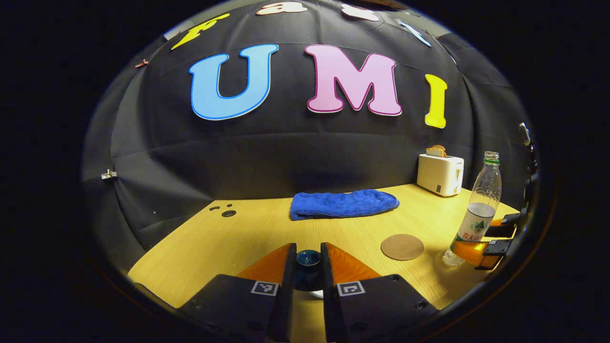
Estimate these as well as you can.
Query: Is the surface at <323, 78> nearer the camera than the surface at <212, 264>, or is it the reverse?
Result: the surface at <212, 264>
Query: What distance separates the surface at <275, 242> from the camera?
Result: approximately 0.299m
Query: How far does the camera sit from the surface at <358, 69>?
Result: approximately 0.355m
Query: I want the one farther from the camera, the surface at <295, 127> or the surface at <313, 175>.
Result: the surface at <313, 175>
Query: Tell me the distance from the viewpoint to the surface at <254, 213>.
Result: approximately 0.456m
